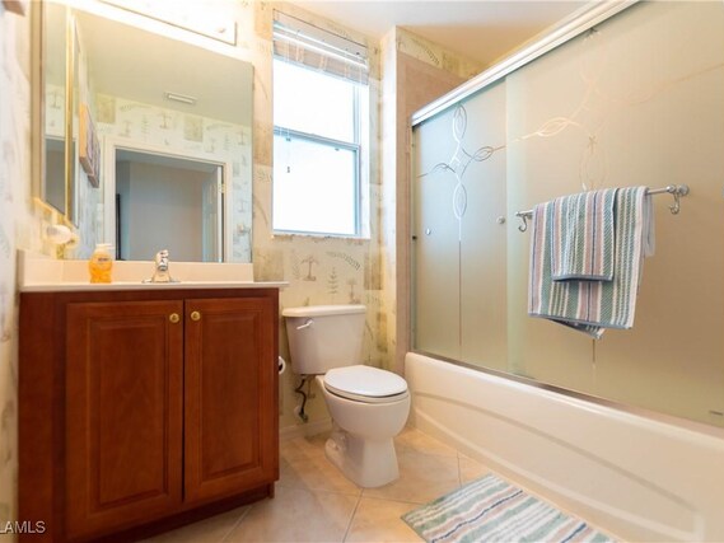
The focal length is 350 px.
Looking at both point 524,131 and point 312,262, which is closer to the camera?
point 524,131

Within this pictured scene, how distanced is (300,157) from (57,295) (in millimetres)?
1377

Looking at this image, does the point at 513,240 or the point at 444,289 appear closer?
the point at 513,240

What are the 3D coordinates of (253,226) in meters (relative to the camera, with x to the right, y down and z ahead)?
(-0.55, -0.23, 1.80)

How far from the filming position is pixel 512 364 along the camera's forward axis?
166cm

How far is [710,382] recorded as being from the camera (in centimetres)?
108

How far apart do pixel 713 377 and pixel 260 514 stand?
156cm

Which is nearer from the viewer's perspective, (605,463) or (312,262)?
(605,463)

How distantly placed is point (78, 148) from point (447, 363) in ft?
6.07

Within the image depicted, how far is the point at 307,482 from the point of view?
1.48 metres

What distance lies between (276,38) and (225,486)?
2088mm

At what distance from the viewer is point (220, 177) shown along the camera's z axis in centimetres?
170

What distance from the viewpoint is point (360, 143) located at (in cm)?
222

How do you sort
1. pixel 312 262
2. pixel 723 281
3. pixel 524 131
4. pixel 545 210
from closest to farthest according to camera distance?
pixel 723 281
pixel 545 210
pixel 524 131
pixel 312 262

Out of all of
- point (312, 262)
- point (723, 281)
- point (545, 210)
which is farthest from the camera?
point (312, 262)

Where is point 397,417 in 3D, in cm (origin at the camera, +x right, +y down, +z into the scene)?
(14, 59, 143)

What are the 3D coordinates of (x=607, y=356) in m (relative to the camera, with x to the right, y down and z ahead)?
(0.94, 0.33, 1.35)

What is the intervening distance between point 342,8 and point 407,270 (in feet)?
4.92

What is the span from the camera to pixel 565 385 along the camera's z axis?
1445 mm

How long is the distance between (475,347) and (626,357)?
670 millimetres

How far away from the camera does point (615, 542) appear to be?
113 centimetres

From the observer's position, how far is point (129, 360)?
1.06 metres

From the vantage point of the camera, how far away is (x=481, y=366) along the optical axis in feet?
5.75
